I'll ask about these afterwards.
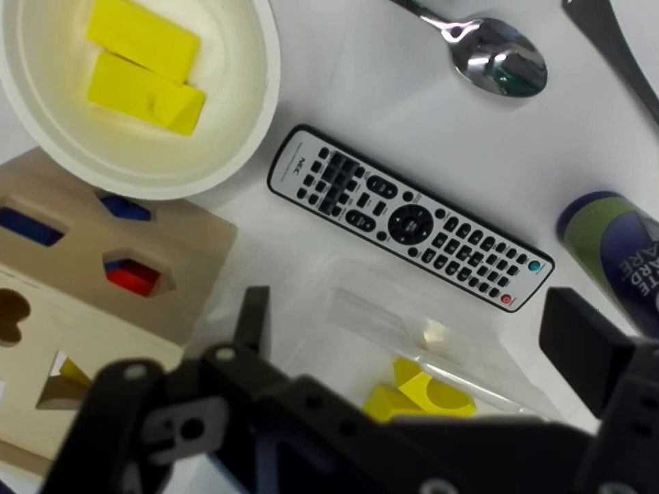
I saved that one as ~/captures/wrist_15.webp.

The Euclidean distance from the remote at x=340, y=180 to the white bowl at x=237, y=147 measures 7.4cm.
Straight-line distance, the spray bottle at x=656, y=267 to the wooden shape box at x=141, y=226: 28.4cm.
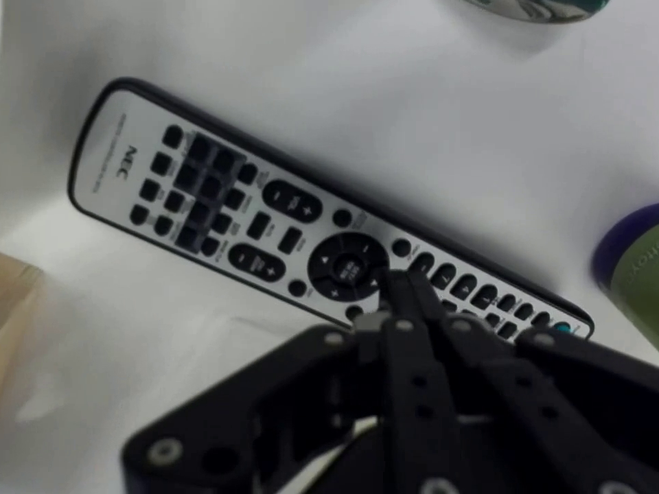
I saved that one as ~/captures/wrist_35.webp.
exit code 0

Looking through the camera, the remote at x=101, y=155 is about 15.7cm away.
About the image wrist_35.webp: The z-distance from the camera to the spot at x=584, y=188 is 19.7cm.
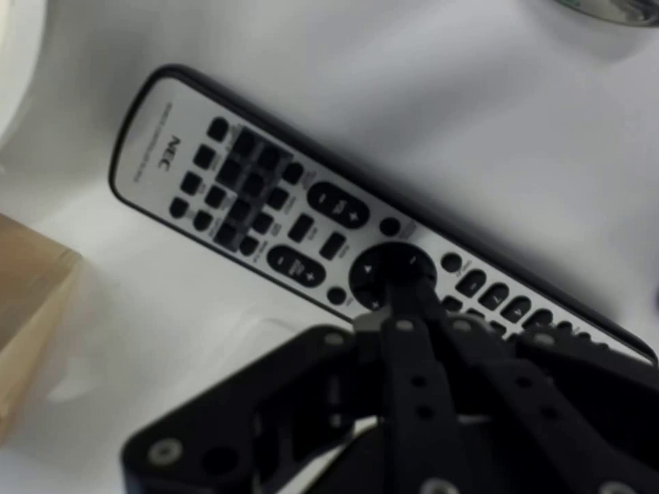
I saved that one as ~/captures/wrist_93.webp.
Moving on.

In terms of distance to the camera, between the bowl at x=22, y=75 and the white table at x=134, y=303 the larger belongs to the white table.
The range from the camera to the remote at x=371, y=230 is 16.4cm.
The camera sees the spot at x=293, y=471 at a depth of 10.9cm.
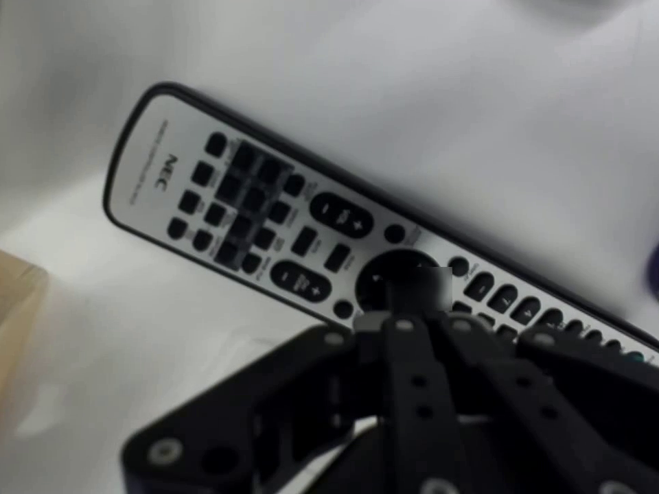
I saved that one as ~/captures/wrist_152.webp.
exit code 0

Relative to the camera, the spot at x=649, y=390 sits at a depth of 10.3cm.
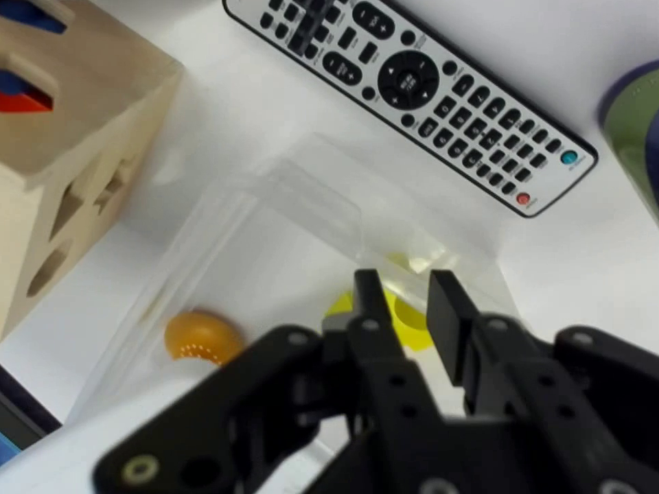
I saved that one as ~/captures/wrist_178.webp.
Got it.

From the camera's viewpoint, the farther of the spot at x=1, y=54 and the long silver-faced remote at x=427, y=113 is the long silver-faced remote at x=427, y=113.
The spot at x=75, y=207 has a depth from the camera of 25.1cm.
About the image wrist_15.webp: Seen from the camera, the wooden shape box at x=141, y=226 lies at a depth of 30.4cm.
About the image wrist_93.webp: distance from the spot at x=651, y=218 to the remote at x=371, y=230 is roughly 10.0cm
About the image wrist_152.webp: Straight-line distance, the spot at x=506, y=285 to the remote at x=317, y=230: 7.0cm.
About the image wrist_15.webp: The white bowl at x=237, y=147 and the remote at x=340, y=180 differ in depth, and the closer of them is the white bowl.
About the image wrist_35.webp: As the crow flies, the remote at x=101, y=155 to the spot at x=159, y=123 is 2.2cm.
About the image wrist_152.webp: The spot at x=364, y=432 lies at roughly 9.5cm from the camera.
